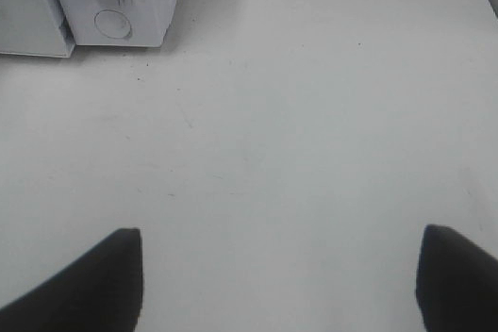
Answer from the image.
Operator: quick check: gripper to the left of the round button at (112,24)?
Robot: no
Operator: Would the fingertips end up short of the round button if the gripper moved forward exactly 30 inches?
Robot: no
